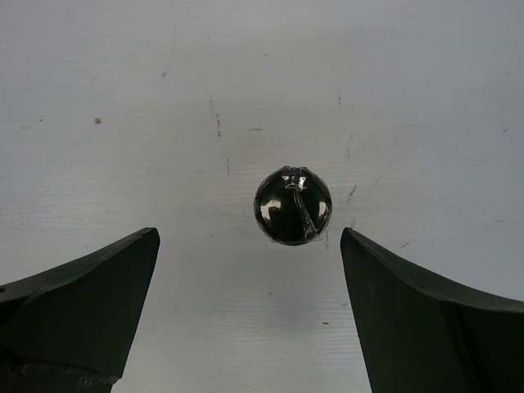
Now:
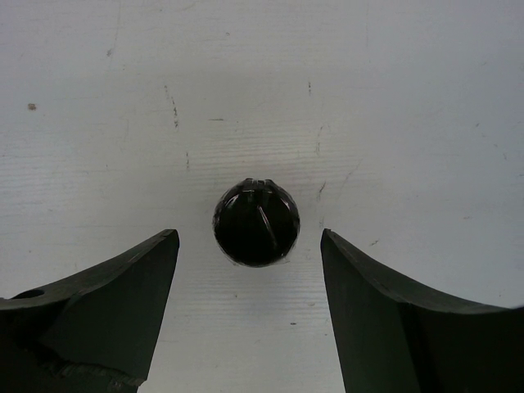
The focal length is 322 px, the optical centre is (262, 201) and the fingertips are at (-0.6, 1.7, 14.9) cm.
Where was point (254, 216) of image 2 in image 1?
[291, 198]
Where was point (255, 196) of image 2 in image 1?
[291, 180]
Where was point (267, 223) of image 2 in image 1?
[302, 204]
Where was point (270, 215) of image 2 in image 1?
[305, 198]
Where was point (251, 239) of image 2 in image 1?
[288, 218]
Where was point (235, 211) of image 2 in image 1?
[273, 194]
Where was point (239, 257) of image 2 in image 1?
[276, 235]
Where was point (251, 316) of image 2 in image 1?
[285, 314]
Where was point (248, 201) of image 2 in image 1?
[285, 185]
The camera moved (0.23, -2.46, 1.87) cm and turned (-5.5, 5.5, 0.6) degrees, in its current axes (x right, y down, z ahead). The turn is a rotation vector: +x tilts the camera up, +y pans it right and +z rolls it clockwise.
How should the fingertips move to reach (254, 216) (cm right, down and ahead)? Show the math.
In image 1: (291, 198)
Lens distortion: small
Corrected for the turn = (291, 198) rotated by (5.5, -5.5, -0.6) degrees = (260, 167)
Disparity in y = 167 - 216 = -49 px
Pixels from centre = 167 - 201 = -34 px
Depth = (focal length × move down - pixels from centre × move ahead) / disparity = (322 × (-2.46) - (-34) × 1.87) / (-49) = (-792.12 - (-63.58)) / (-49) = -728.54 / (-49) = 14.9 cm
Right of the camera = (x - centre x) × depth / focal length = (254 - 262) × 14.9 / 322 = -0.4 cm
Down from the camera = (y - centre y) × depth / focal length = (216 - 201) × 14.9 / 322 = 0.7 cm
Offset = (right, down, depth) - fingertips = (-0.4, 0.7, 14.9) - (-0.6, 1.7, 14.9) = (0.2, -1.0, 0.0) cm
Between the fingers? maybe
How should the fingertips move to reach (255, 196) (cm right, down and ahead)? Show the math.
In image 1: (291, 180)
Lens distortion: small
Corrected for the turn = (291, 180) rotated by (5.5, -5.5, -0.6) degrees = (260, 149)
Disparity in y = 149 - 196 = -47 px
Pixels from centre = 149 - 201 = -52 px
Depth = (focal length × move down - pixels from centre × move ahead) / disparity = (322 × (-2.46) - (-52) × 1.87) / (-47) = (-792.12 - (-97.24)) / (-47) = -694.88 / (-47) = 14.8 cm
Right of the camera = (x - centre x) × depth / focal length = (255 - 262) × 14.8 / 322 = -0.3 cm
Down from the camera = (y - centre y) × depth / focal length = (196 - 201) × 14.8 / 322 = -0.2 cm
Offset = (right, down, depth) - fingertips = (-0.3, -0.2, 14.8) - (-0.6, 1.7, 14.9) = (0.3, -1.9, -0.1) cm
Between the fingers? maybe
